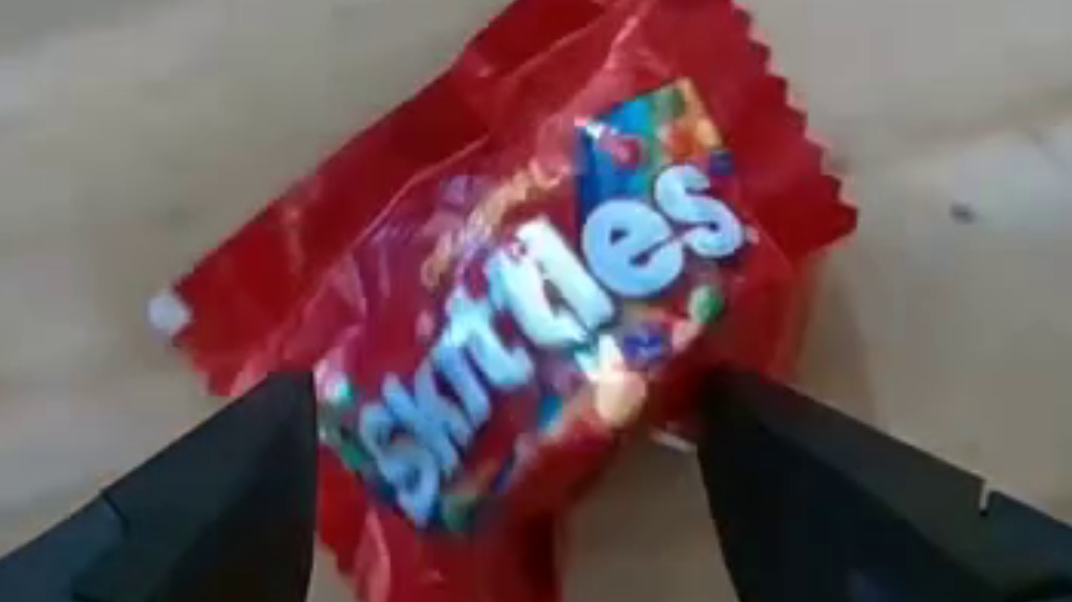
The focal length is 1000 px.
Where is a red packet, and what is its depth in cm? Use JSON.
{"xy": [351, 422], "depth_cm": 11.6}
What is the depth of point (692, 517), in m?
0.130
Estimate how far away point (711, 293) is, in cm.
10.3
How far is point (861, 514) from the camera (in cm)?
7.4
